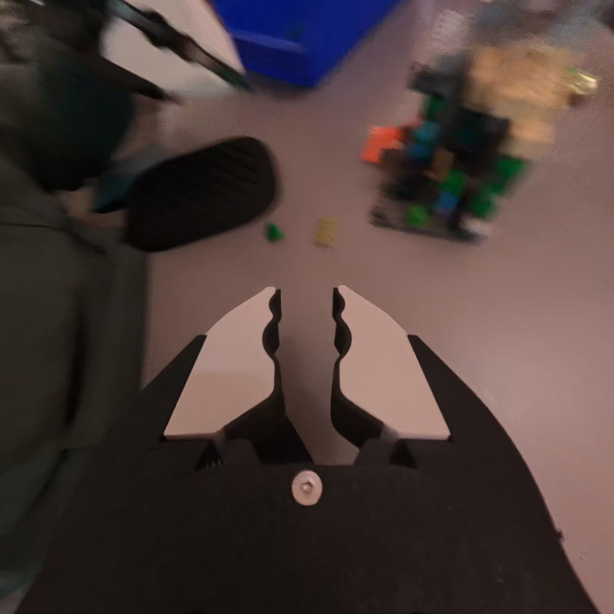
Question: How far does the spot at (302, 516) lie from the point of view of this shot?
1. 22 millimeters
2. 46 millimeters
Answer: 2.

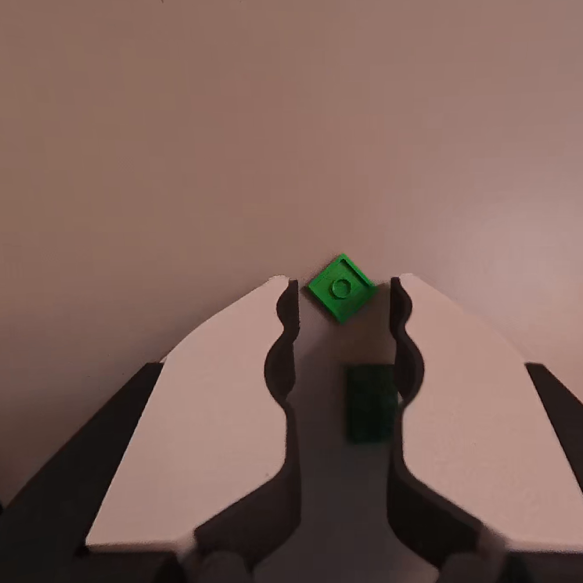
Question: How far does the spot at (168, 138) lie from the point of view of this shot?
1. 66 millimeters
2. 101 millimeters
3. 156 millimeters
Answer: 3.

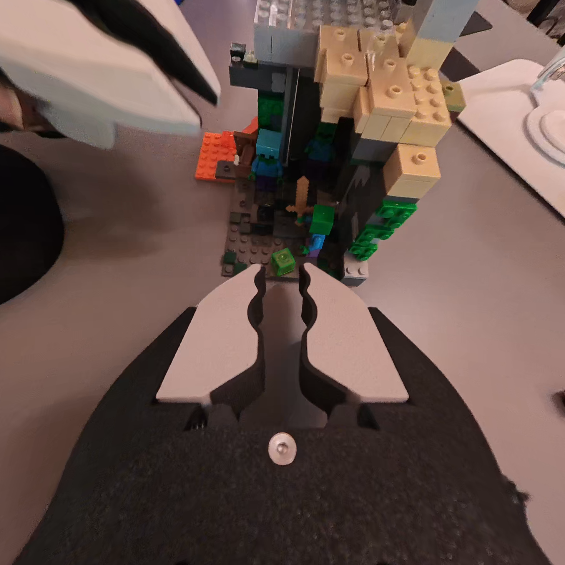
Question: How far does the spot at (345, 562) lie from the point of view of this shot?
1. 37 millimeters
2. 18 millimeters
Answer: 1.

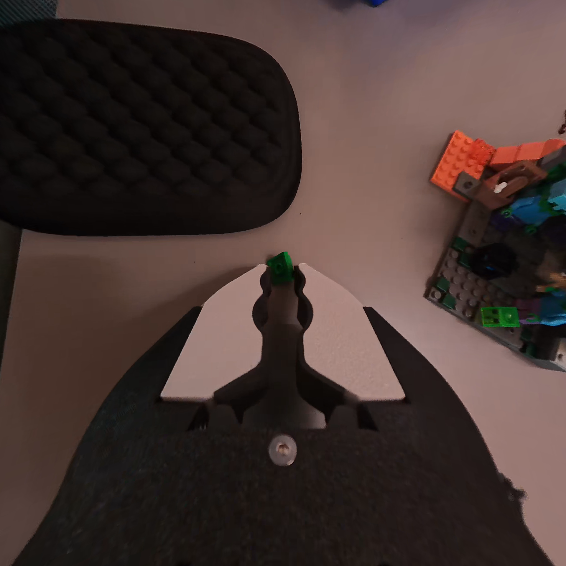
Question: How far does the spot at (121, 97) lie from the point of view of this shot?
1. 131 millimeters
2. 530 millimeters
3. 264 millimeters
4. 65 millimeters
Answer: 1.

